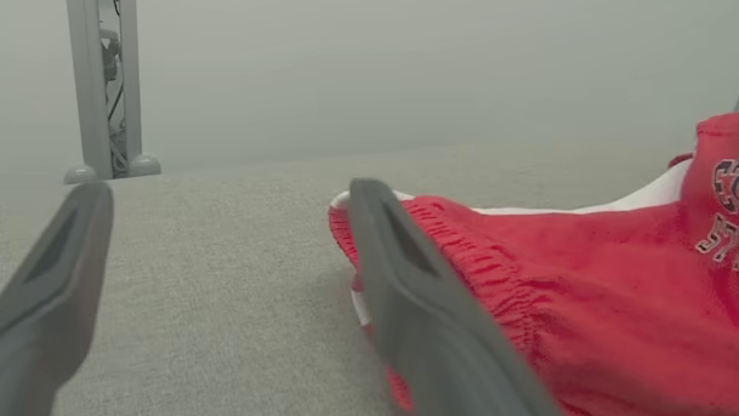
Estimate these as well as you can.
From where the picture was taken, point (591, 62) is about 920 millimetres away.
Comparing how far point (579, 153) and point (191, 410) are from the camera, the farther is point (579, 153).
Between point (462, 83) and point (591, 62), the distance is 206 millimetres.
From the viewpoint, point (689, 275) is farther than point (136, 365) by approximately 98 millimetres.
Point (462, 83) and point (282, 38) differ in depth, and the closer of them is point (282, 38).
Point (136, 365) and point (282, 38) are 528 millimetres apart.
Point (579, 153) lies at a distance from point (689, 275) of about 199 millimetres.
